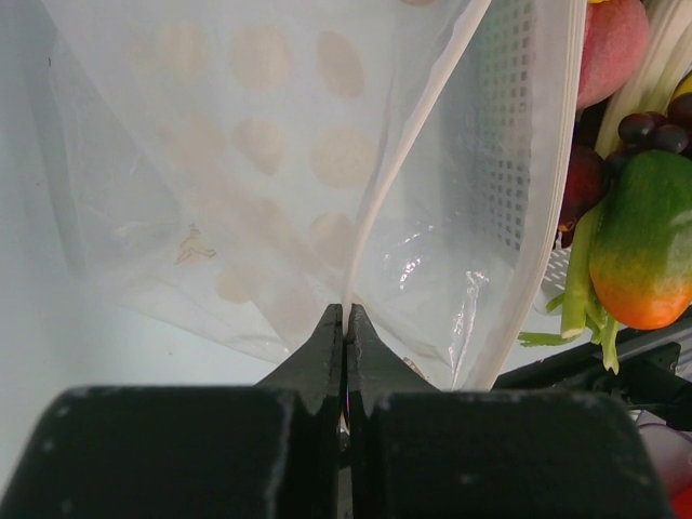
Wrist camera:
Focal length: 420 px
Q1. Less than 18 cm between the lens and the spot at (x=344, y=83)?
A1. no

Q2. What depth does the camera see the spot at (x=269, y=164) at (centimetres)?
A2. about 30.0 cm

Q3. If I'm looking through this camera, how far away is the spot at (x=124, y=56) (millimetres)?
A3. about 246 mm

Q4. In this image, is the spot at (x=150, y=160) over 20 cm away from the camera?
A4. yes

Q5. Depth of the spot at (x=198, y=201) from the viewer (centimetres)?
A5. about 28.5 cm

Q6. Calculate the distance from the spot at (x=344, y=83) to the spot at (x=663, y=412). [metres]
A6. about 0.574 m

